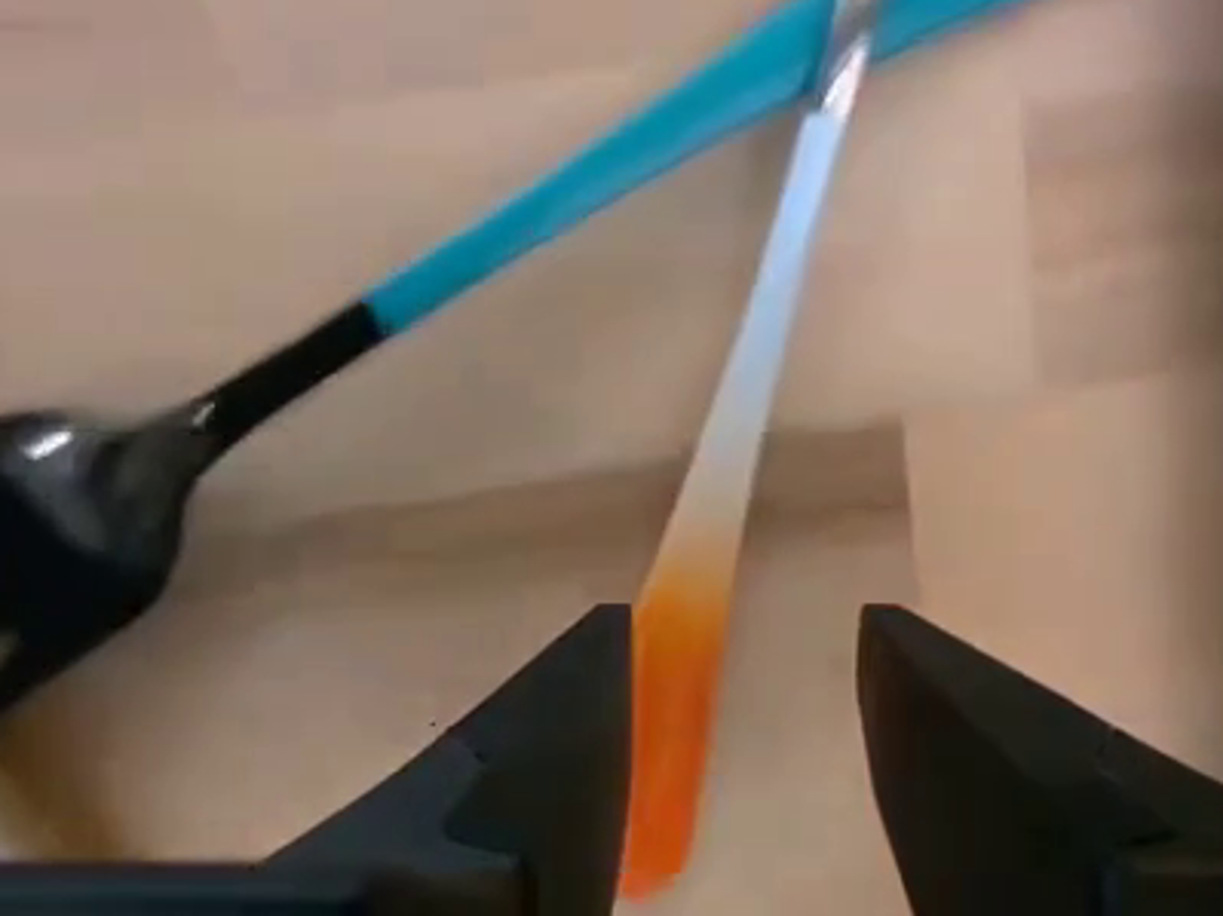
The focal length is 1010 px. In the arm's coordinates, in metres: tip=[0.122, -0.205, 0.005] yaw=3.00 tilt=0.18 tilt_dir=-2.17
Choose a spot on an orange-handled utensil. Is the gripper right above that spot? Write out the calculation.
Orange-handled utensil: pixel (712, 525)
Spot straight below the gripper: (744, 605)
Offset right in the image ≈ -0.005 m
Offset up in the image ≈ 0.011 m
Image right, in the arm's axes = (cos(yaw), sin(yaw)) = (cos(3.00), sin(3.00)) = (-0.990, 0.141)
Image up, in the arm's axes = (-sin(yaw), cos(yaw)) = (-0.141, -0.990)
Move = offset right × image right + offset up × image up = -0.005 × (-0.990, 0.141) + 0.011 × (-0.141, -0.990) = (0.003, -0.012) m
Target = tip + move = (0.122, -0.205) + (0.003, -0.012) = (0.125, -0.217) m
Distance to move = √(0.003² + (-0.012)²) = 0.012 m
Lined up (within 0.02 m)? 0.012 < 0.02, so yes
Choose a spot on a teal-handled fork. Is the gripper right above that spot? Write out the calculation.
Teal-handled fork: pixel (160, 467)
Spot straight below the gripper: (744, 605)
Offset right in the image ≈ -0.068 m
Offset up in the image ≈ 0.021 m
Image right, in the arm's axes = (cos(yaw), sin(yaw)) = (cos(3.00), sin(3.00)) = (-0.990, 0.141)
Image up, in the arm's axes = (-sin(yaw), cos(yaw)) = (-0.141, -0.990)
Move = offset right × image right + offset up × image up = -0.068 × (-0.990, 0.141) + 0.021 × (-0.141, -0.990) = (0.064, -0.030) m
Target = tip + move = (0.122, -0.205) + (0.064, -0.030) = (0.186, -0.235) m
Distance to move = √(0.064² + (-0.030)²) = 0.071 m
Lined up (within 0.02 m)? 0.071 ≥ 0.02, so no
